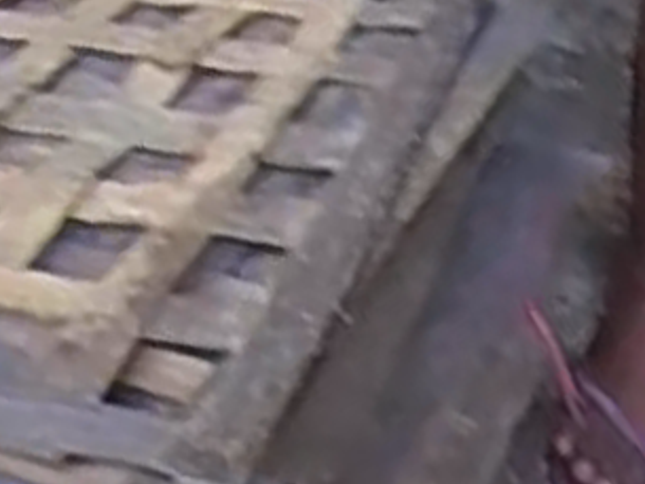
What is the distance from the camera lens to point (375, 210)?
68.3cm

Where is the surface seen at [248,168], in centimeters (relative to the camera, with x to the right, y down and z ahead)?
(-3.2, -3.2, 71.3)

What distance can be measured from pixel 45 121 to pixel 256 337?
226 mm

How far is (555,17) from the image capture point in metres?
0.931

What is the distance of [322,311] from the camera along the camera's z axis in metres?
0.615

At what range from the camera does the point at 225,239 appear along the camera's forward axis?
2.176 feet

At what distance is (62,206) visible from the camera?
68.1 cm

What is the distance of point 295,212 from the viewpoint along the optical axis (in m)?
0.686

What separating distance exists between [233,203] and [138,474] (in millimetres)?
178

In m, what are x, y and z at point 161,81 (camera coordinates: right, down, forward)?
(-0.080, -0.080, 0.807)

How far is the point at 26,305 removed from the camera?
2.000 feet

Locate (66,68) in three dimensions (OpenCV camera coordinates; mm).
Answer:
(-127, -87, 809)

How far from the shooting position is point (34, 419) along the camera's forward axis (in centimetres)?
54.0

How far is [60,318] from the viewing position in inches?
23.67
